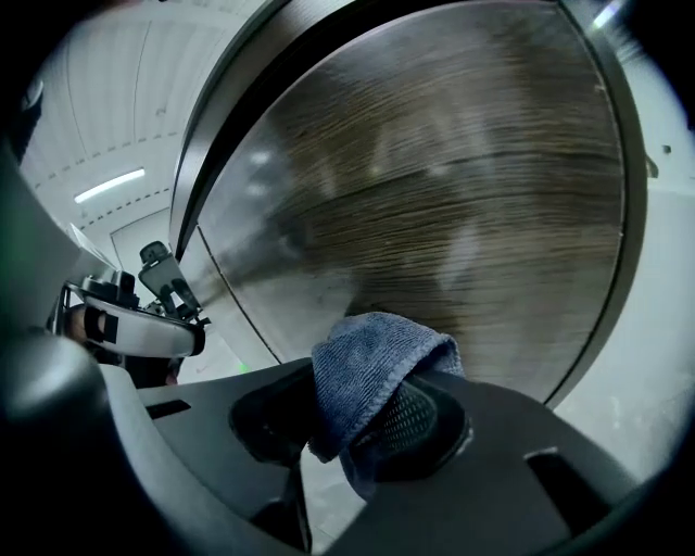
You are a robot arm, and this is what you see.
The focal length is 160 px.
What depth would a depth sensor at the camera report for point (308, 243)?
10.0 cm
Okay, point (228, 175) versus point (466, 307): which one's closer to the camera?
point (466, 307)
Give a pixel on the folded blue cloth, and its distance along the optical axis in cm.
(369, 349), 7.5 cm
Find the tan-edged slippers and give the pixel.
not in view
